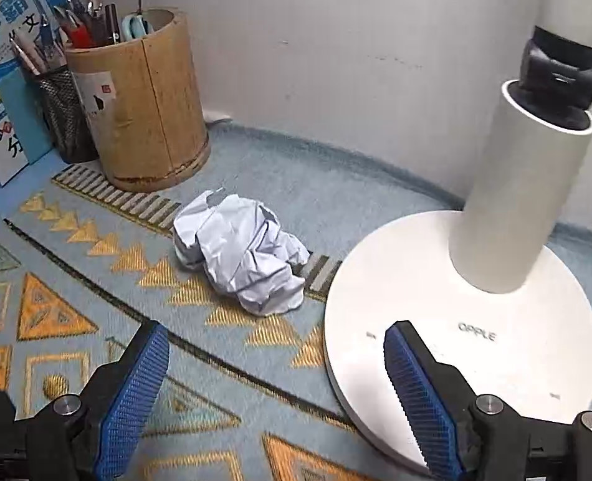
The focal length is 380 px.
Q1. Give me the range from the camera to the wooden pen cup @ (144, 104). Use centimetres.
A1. Approximately 22.8 cm.

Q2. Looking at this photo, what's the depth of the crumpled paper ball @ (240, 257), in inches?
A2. 7.0 in, roughly.

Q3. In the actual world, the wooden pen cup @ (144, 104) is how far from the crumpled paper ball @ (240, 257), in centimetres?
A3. Estimated: 13.2 cm.

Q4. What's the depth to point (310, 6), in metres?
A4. Its depth is about 0.211 m.

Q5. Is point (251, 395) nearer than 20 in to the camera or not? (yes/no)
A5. Yes

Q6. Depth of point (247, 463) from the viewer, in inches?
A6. It's about 5.9 in away.

